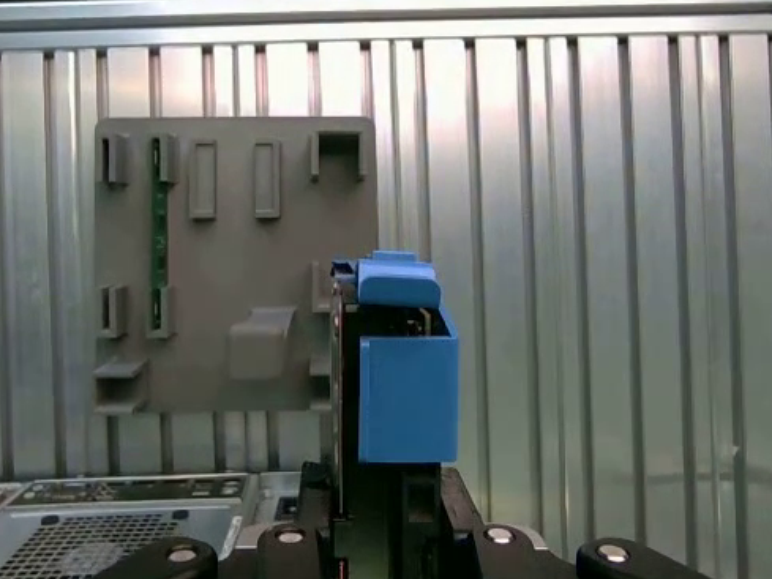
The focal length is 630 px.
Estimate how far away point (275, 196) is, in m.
0.447
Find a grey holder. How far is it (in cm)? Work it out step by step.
Position in the image: (226, 218)
Endpoints: (235, 119), (235, 409)
Apparent size = 409 - 119 = 290 px
Physical size ≈ 21.2 cm
Distance from the camera = focal length · physical size / apparent size = 630 · 21.2 / 290 = 46.1 cm
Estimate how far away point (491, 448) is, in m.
0.468
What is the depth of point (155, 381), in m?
0.452
